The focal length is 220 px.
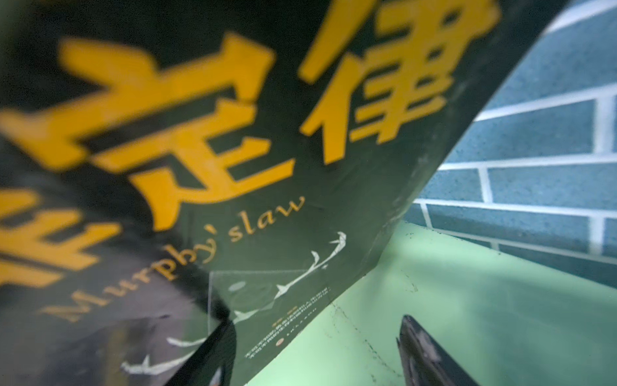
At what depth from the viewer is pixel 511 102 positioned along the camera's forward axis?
0.529ft

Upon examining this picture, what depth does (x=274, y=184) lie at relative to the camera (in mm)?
63

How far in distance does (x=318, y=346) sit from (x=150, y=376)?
0.10 meters

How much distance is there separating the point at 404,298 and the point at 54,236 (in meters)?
0.16

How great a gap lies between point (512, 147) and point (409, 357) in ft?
0.59

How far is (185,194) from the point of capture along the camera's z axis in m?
0.05

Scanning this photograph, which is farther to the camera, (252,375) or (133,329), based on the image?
(252,375)

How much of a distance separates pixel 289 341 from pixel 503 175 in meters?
0.21

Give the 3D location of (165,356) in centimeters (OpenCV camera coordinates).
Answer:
(-5.4, 5.8, 8.3)

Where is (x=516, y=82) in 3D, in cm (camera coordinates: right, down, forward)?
(14.6, -7.3, 15.5)

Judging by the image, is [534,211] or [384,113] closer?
[384,113]

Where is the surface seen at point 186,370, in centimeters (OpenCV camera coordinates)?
(-3.7, 5.0, 6.6)

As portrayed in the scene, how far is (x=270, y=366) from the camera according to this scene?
0.15 m

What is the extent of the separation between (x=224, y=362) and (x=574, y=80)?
23.7 cm

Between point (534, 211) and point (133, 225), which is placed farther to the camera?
point (534, 211)

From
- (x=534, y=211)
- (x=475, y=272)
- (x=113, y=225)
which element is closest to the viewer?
(x=113, y=225)

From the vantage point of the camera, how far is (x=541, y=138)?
0.521 feet

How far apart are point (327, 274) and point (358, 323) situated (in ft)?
0.17

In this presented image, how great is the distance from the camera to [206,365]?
0.225ft

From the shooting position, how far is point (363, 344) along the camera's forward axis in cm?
13.5

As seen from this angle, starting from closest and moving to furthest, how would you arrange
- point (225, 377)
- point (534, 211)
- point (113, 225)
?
point (113, 225), point (225, 377), point (534, 211)

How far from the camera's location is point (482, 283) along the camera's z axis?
13.2 cm

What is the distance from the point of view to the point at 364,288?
0.16 meters
